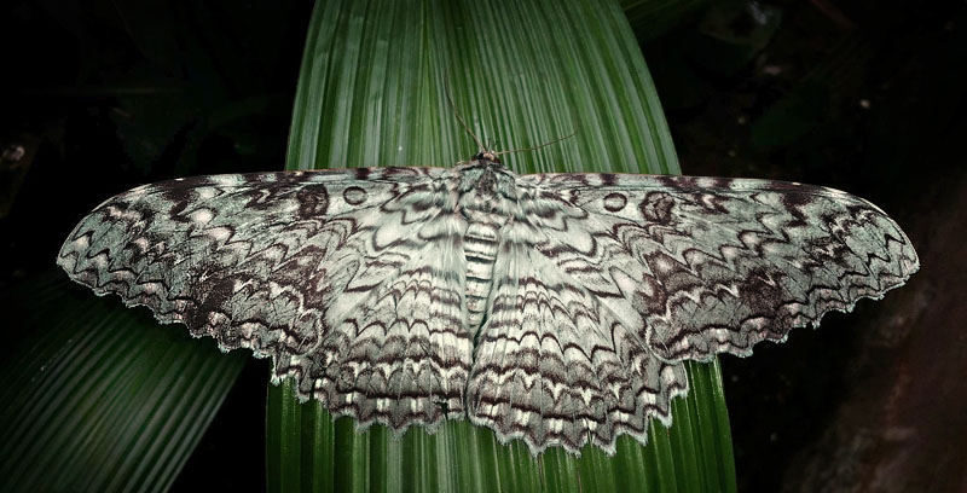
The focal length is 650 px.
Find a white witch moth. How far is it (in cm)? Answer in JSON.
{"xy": [487, 285], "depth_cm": 18.9}
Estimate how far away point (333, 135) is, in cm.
18.9
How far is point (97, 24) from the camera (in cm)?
25.7
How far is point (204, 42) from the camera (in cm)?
25.6
